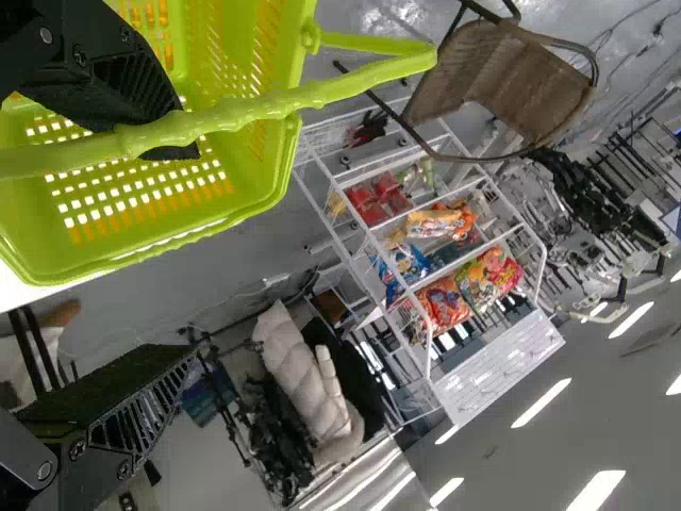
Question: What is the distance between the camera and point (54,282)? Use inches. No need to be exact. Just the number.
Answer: 15

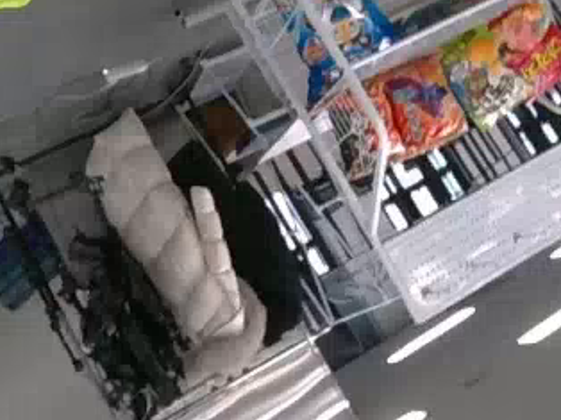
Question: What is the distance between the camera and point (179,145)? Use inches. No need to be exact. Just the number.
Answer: 157

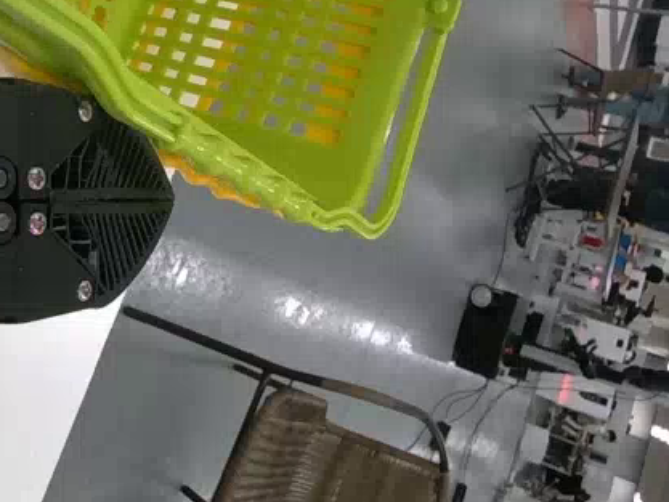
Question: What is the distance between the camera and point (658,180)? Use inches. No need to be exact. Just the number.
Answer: 203

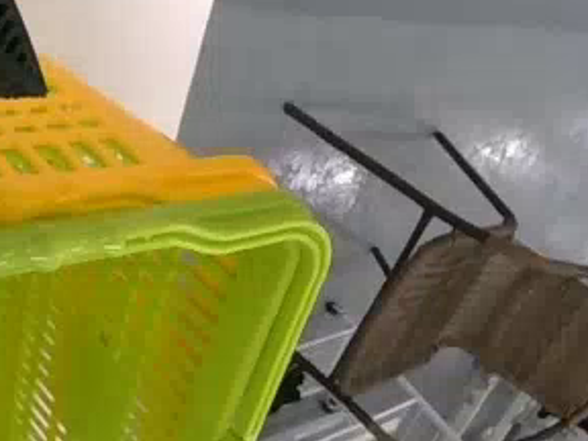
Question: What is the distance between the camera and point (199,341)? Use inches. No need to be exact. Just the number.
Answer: 13

